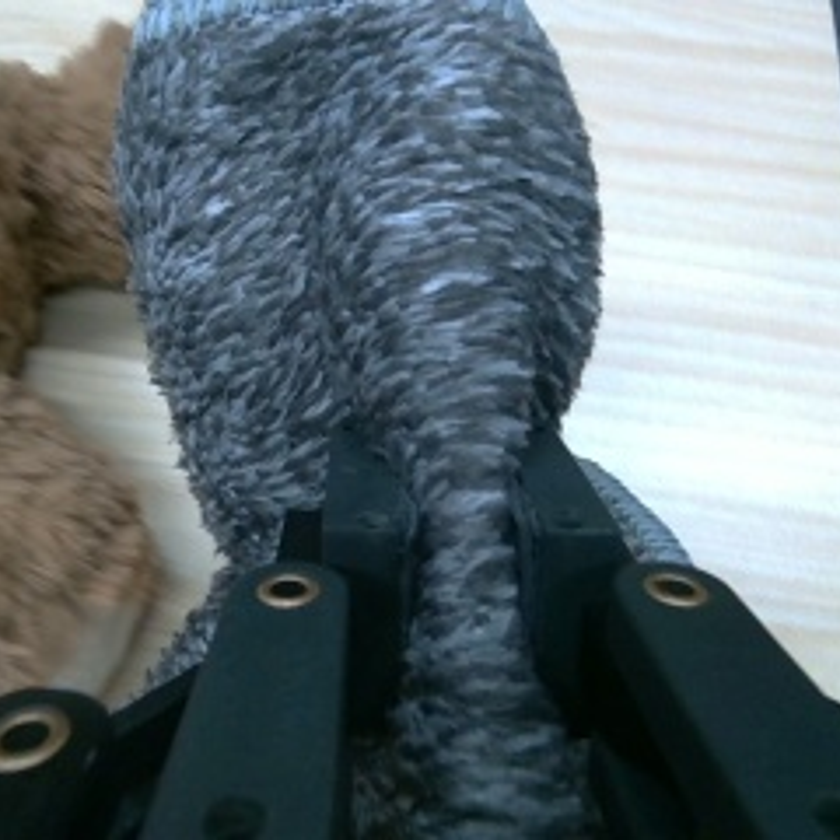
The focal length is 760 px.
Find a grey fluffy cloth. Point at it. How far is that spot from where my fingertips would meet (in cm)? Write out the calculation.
Where the fingertips would meet: pixel (429, 464), depth ≈ 11.2 cm
Grey fluffy cloth: pixel (358, 183), depth ≈ 9.0 cm
Ahead = object depth − fingertip depth = 9.0 − 11.2 = -2.2 cm
Right of the fingertips ≈ -1.0 cm
Down from the fingertips ≈ -3.4 cm
Total distance = √(ahead² + right² + down²) = √((-2.2)² + (-1.0)² + (-3.4)²) = 4.2 cm
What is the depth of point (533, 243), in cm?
8.9
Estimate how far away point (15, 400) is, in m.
0.177
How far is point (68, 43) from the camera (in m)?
0.297
